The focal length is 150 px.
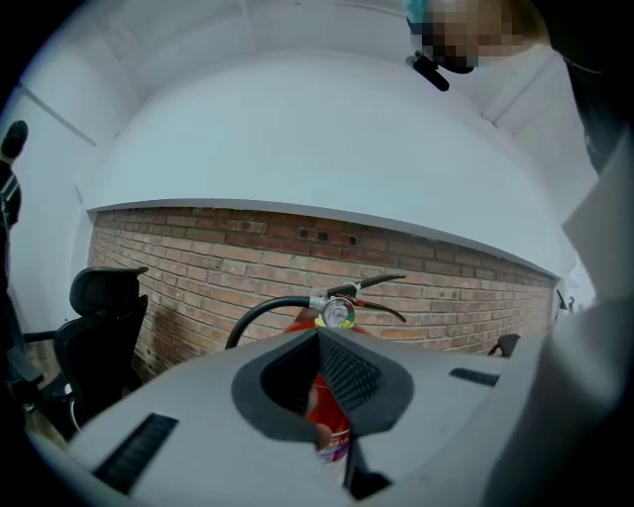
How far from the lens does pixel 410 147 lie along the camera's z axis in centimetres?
47.2

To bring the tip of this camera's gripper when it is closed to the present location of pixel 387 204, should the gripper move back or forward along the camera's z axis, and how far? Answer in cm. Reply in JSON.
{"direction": "forward", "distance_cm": 33.4}

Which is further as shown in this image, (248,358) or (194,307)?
(194,307)

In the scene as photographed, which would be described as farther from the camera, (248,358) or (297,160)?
(297,160)

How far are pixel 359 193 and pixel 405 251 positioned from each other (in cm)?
32.6

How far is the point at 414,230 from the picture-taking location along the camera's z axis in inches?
19.40

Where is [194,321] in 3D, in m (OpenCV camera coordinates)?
(-0.539, 0.296, 0.524)

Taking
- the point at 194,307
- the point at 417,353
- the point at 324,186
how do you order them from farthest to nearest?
the point at 194,307 → the point at 324,186 → the point at 417,353

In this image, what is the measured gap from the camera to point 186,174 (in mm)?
461

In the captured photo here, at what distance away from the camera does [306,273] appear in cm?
56.2

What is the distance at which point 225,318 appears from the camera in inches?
20.89

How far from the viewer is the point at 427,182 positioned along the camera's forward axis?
0.456 meters

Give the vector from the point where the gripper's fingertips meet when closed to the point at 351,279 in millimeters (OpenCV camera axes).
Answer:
(124, 43, 450)

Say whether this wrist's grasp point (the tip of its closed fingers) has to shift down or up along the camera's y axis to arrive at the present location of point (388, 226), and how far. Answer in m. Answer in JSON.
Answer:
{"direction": "up", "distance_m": 0.156}

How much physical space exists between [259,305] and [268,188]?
401mm

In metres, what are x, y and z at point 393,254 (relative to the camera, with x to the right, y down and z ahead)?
(0.316, 0.002, 0.574)

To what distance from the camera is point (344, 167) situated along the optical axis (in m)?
0.456

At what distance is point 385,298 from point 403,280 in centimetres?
10.7

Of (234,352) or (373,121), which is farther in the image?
(373,121)

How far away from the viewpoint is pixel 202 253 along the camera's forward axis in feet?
1.869

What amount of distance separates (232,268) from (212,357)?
578mm

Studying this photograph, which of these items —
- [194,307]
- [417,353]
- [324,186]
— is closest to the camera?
[417,353]

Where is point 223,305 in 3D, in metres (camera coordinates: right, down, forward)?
(-0.380, 0.208, 0.539)

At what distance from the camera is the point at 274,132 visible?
474 millimetres

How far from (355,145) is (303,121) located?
9.19 inches

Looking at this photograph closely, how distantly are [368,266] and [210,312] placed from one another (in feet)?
2.222

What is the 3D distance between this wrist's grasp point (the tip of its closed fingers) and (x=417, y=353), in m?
0.066
